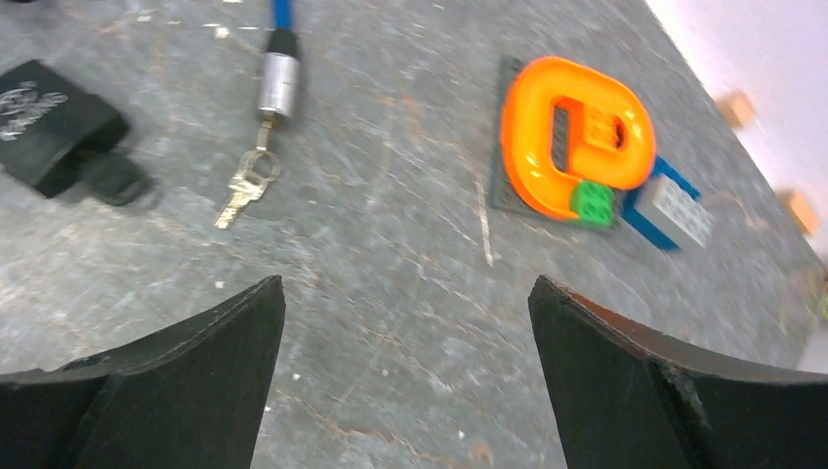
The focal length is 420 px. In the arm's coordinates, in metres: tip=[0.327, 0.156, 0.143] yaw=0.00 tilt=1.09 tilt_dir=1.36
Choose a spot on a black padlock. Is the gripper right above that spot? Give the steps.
Black padlock: at (64, 127)
Going straight down, the gripper lands at: (328, 292)
Offset right in the picture ≈ -0.139 m
Offset up in the picture ≈ 0.078 m
Picture right, in the arm's axes = (cos(yaw), sin(yaw)) = (cos(0.00), sin(0.00)) = (1.000, 0.000)
Picture up, in the arm's axes = (-sin(yaw), cos(yaw)) = (0.000, 1.000)
Move = offset right × picture right + offset up × picture up = -0.139 × (1.000, 0.000) + 0.078 × (0.000, 1.000) = (-0.139, 0.078) m
New position = tip + move = (0.327, 0.156) + (-0.139, 0.078) = (0.188, 0.234) m
Distance to move = √((-0.139)² + 0.078²) = 0.159 m
Lined up (within 0.02 m)? 0.159 ≥ 0.02, so no
